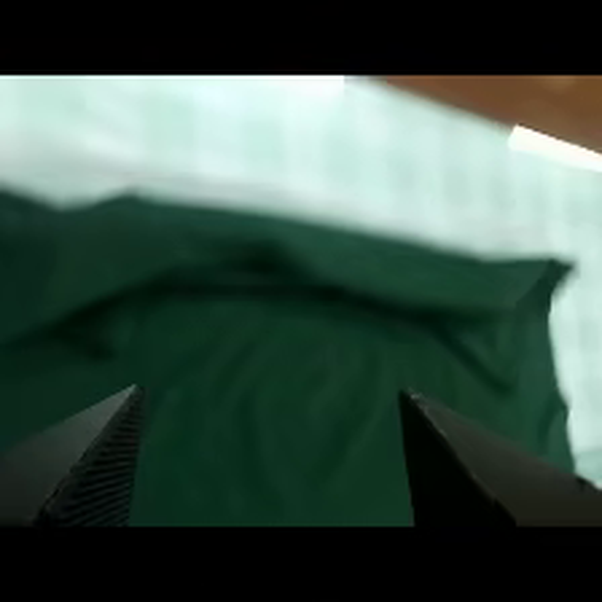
Prompt: quick check: pixel (x=573, y=455) or pixel (x=114, y=159) closer to cam?
Response: Pixel (x=114, y=159).

Prompt: How far does the camera sit from pixel (x=22, y=205)?
Response: 35.7 cm.

Prompt: Give me the range from the camera to pixel (x=382, y=296).
Response: 53.3 cm.

Prompt: How far is pixel (x=219, y=111) beyond pixel (x=38, y=181) as seen from the camera?
Response: 8.4 cm.

